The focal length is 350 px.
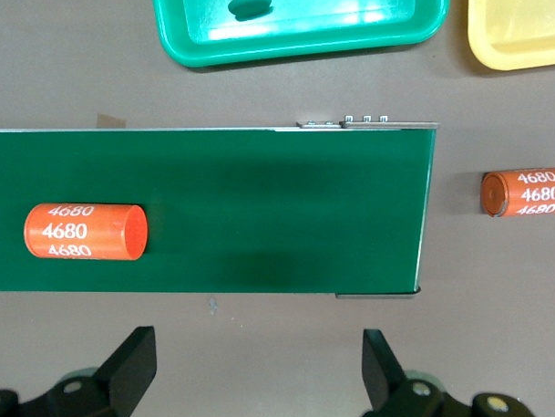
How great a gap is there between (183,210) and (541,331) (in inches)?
17.19

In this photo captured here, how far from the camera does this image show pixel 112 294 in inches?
16.48

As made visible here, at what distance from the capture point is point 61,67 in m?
0.347

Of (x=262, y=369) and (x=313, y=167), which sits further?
(x=262, y=369)

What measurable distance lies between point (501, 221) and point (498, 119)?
0.361 feet

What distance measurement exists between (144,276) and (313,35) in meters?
0.270

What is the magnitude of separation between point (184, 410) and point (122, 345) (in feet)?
1.329

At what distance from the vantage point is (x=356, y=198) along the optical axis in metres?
0.302

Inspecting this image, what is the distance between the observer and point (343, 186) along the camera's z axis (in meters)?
0.299

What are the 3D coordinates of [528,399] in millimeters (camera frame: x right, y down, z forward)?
(322, 245, 441)

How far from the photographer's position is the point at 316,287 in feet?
1.064

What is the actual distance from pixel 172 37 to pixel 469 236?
1.185ft

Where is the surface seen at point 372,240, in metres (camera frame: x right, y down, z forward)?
(0.084, 0.028, 0.312)

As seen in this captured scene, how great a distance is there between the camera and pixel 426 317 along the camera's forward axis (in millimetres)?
412

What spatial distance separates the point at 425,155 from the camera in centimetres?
29.1

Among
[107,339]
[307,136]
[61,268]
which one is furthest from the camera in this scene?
[107,339]

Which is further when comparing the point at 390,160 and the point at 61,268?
the point at 61,268

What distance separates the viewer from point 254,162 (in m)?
0.295

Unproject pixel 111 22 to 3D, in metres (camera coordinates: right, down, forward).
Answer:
(-0.156, -0.175, 0.333)

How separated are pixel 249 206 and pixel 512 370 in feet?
1.304

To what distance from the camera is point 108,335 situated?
1.430 feet

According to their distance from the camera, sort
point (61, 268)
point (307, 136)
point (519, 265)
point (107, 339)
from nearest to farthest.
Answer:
1. point (307, 136)
2. point (61, 268)
3. point (519, 265)
4. point (107, 339)
